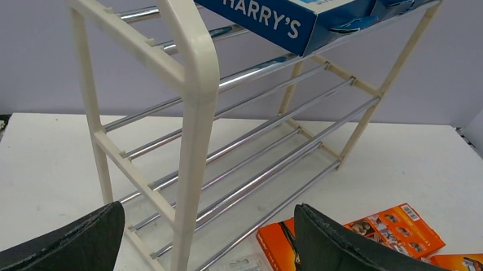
Which way should the end effector shift to line up with the blue box located at (299, 11), left or right? -> right
Which way should the end effector shift to line up with the chrome rod located at (252, 229), left or right? -> right
how far forward must the claw go to be level with the blue box located at (299, 11)
[centimetres] Digits only. -> 15.1
Robot self-check: advance 9.3 cm in gripper direction; still short of the chrome rod located at (252, 229)? -> Yep
